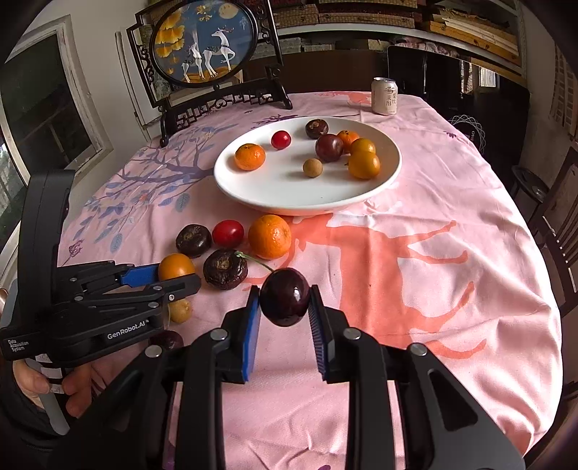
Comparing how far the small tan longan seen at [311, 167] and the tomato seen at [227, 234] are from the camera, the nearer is the tomato.
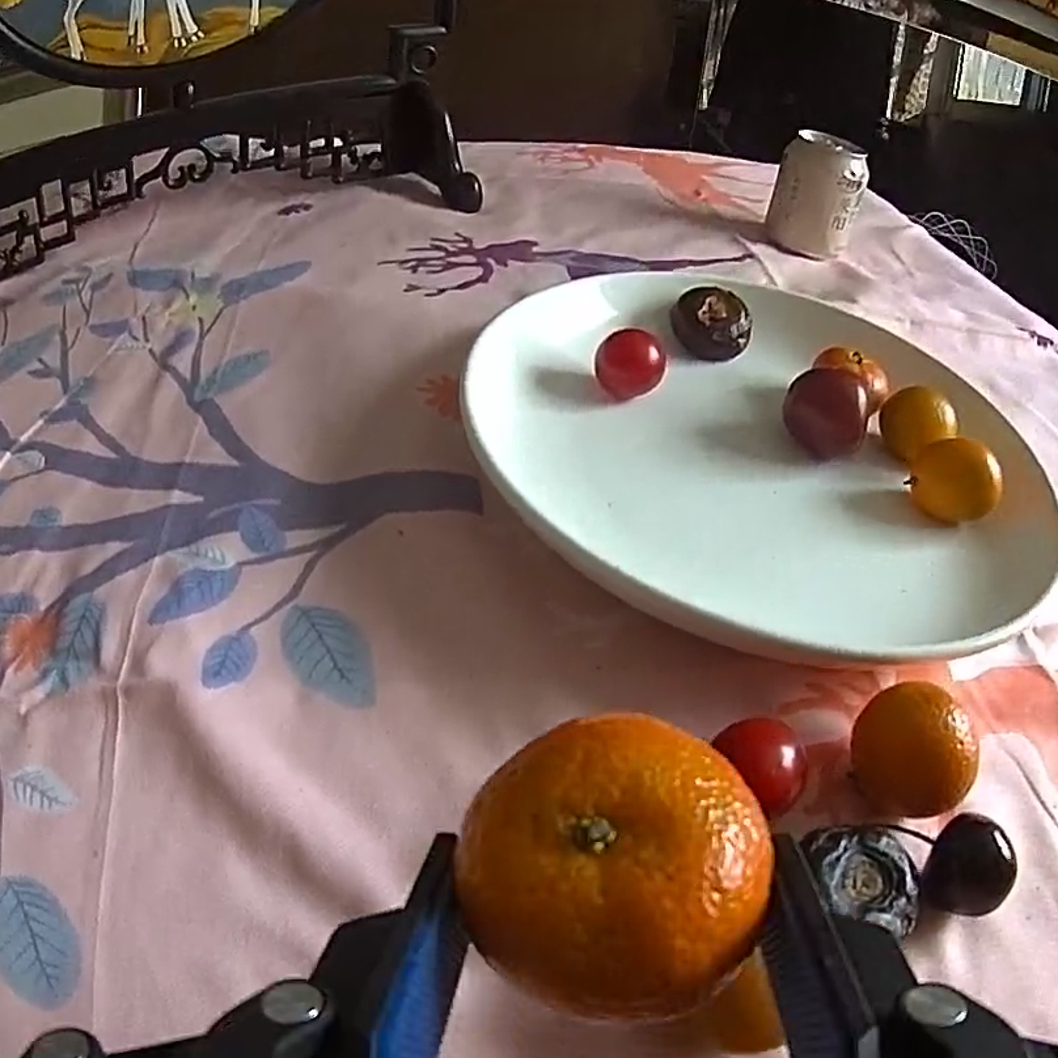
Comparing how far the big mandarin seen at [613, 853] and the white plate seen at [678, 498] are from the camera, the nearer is the big mandarin.
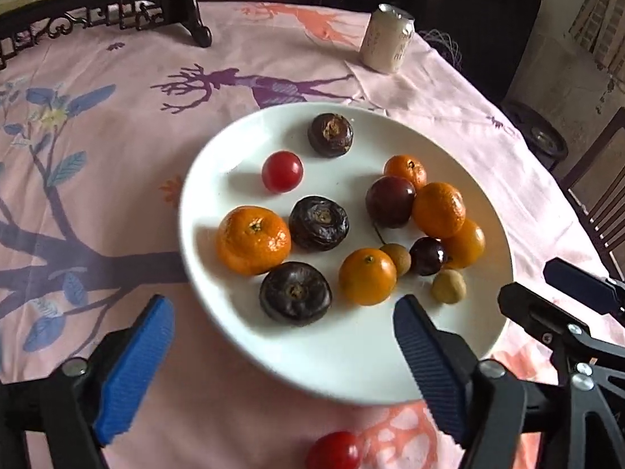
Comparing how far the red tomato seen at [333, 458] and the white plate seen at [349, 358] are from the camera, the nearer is the red tomato.
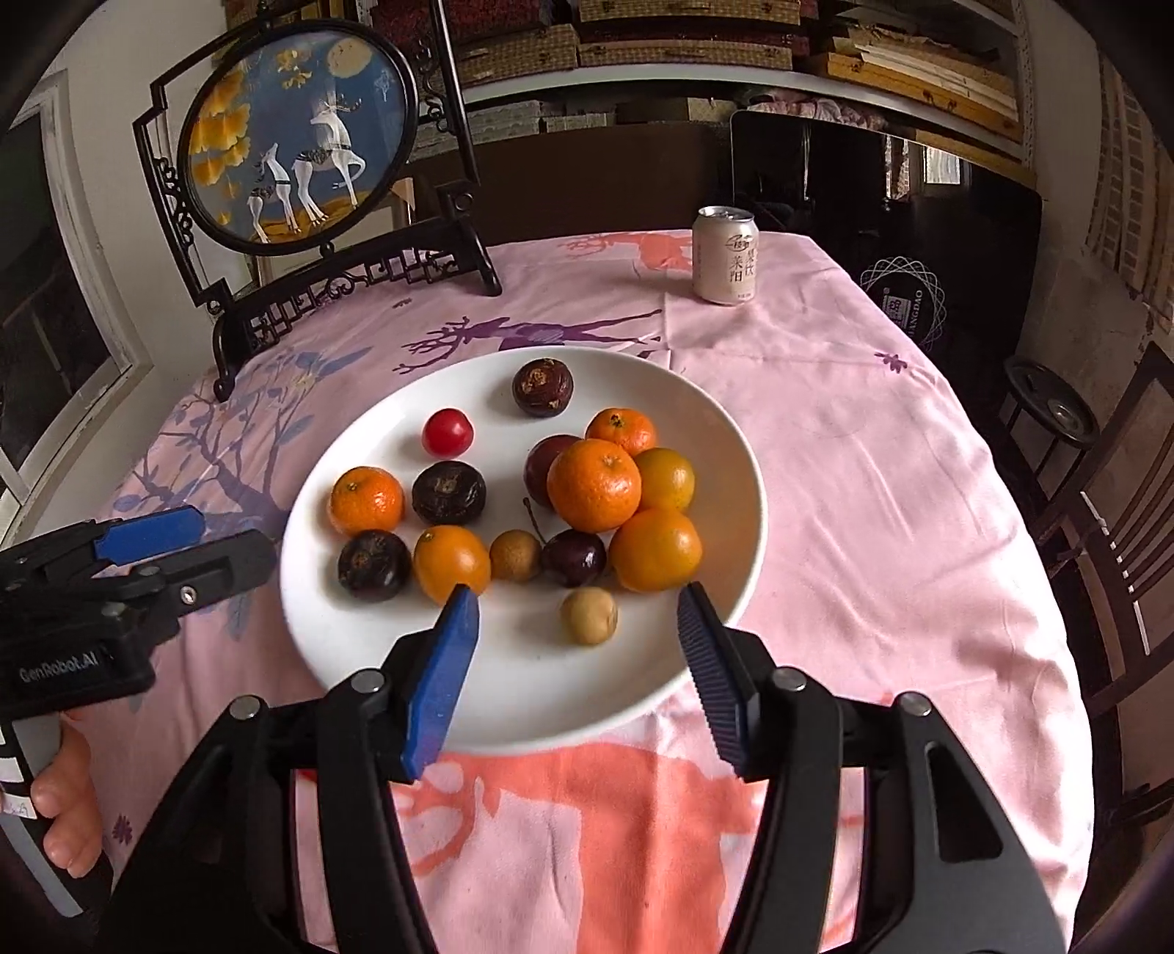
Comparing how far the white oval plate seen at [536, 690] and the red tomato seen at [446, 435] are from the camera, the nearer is the white oval plate.
